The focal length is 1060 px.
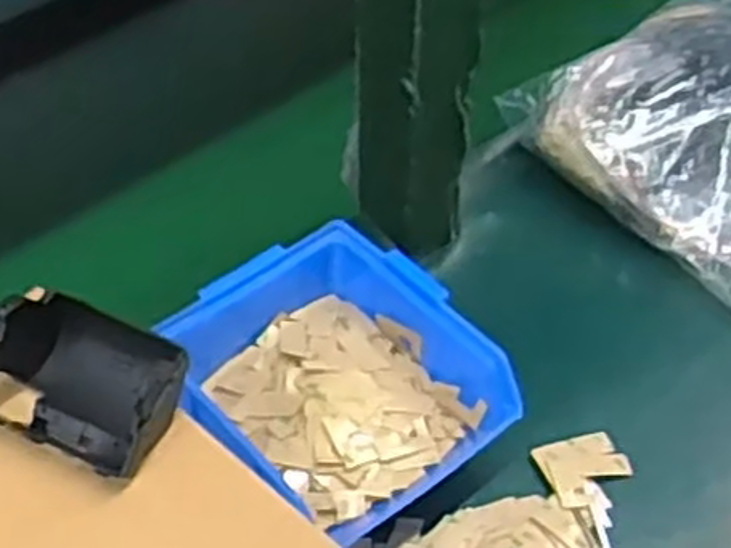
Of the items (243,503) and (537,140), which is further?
(537,140)

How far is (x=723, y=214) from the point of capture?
596mm

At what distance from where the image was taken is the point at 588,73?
24.83 inches

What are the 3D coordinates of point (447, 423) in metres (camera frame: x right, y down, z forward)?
(0.039, 0.073, 0.512)

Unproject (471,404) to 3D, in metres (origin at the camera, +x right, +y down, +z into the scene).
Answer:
(0.051, 0.064, 0.511)

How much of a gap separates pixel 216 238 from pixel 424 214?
14.3cm

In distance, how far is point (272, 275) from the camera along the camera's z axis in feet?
1.73

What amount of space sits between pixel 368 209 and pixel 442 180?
4.5 cm

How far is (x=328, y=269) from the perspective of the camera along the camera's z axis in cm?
55.3

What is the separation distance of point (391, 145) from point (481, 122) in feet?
0.44

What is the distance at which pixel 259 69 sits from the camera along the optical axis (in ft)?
2.41

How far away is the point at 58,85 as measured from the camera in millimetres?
749

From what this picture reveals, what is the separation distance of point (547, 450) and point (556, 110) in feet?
0.70

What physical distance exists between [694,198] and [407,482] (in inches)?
9.63

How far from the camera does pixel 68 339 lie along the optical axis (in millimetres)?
419

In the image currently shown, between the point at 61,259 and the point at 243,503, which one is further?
the point at 61,259

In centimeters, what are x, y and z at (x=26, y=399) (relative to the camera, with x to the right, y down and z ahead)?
(-13.3, 4.9, 40.9)

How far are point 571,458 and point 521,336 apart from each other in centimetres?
8.9

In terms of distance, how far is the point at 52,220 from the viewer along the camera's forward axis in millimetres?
678

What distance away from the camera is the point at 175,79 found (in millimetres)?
746
